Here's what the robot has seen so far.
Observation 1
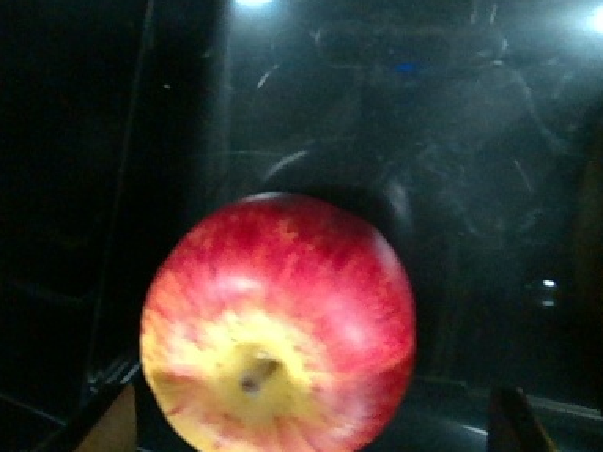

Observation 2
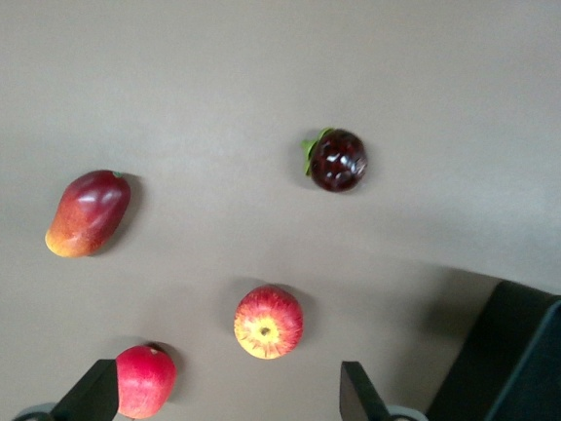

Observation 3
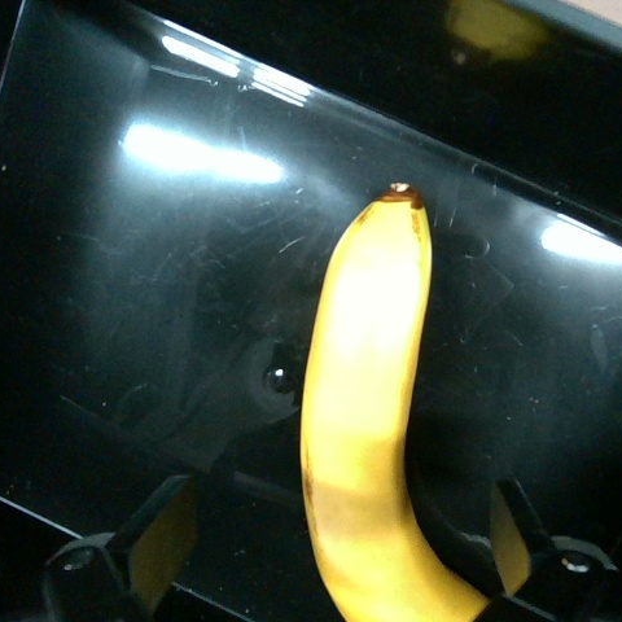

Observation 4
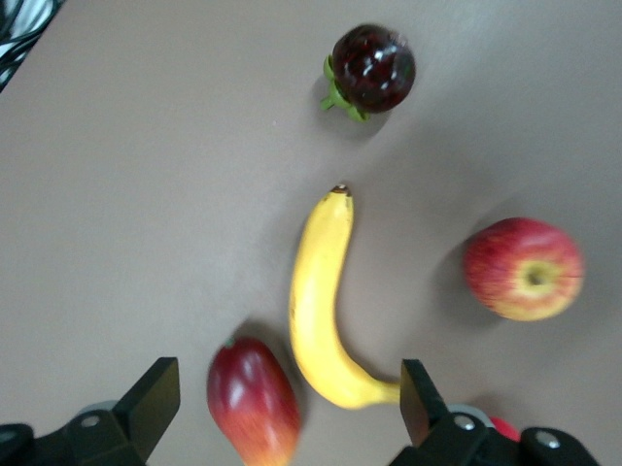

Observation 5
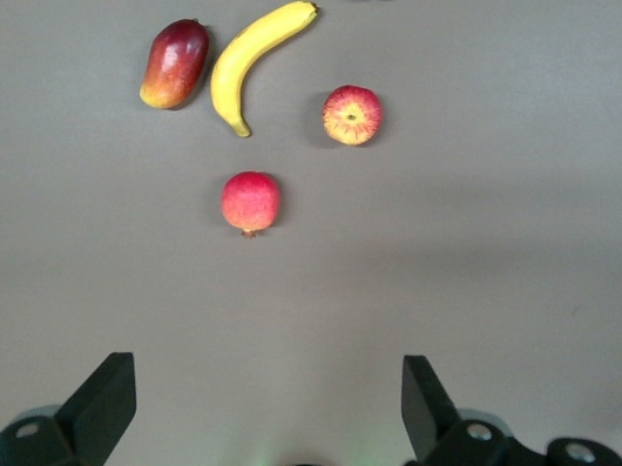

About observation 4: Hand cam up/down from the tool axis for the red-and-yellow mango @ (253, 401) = down
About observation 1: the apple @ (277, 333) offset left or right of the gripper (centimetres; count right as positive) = -0.7
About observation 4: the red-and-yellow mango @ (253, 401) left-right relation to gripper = left
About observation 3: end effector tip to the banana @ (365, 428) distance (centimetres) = 2.8
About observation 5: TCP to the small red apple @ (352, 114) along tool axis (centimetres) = 40.1
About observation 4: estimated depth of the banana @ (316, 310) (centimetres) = 29.1
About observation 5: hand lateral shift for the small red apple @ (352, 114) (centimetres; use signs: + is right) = 7.7
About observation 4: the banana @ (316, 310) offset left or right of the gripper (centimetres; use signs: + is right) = 1.2
